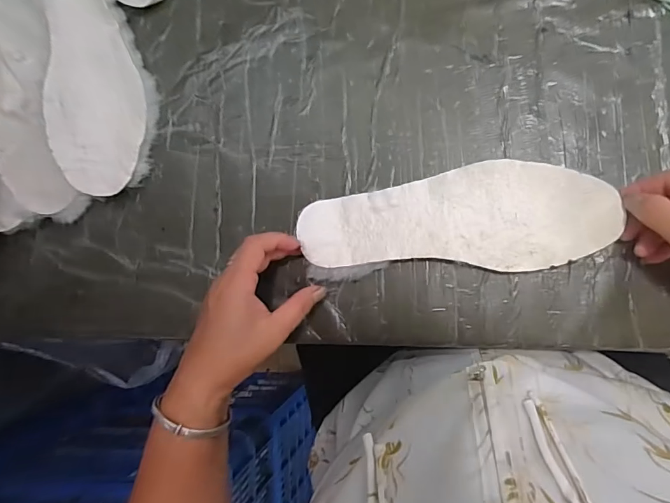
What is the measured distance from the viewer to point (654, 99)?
30.7cm

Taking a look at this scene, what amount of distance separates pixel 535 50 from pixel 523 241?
0.175 metres

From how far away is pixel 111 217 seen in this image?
1.488 ft

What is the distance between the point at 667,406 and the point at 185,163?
47.7 cm

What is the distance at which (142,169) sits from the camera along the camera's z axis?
1.434 feet

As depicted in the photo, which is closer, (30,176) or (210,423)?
(210,423)

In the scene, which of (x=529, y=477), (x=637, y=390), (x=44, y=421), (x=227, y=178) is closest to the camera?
(x=529, y=477)

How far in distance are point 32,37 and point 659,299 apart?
660 mm

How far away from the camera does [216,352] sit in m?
0.317

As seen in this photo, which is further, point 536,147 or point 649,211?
point 536,147

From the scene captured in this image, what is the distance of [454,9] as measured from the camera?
1.174ft

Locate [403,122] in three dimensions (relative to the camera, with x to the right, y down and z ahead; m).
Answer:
(0.066, -0.123, 0.372)

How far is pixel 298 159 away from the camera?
1.324 feet

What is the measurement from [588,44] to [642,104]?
71 mm

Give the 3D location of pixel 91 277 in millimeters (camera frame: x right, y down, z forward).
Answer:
(-243, 24, 445)

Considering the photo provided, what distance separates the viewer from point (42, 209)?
44.1 centimetres

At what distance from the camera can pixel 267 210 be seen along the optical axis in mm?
409

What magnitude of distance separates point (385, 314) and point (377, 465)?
0.490 ft

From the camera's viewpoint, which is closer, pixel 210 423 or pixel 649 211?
pixel 649 211

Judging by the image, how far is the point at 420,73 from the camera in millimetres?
368

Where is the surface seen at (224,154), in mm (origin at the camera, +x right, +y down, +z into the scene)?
(-109, -99, 421)

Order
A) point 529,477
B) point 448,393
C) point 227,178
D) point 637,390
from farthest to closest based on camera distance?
1. point 227,178
2. point 637,390
3. point 448,393
4. point 529,477

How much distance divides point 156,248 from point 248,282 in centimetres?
16.5
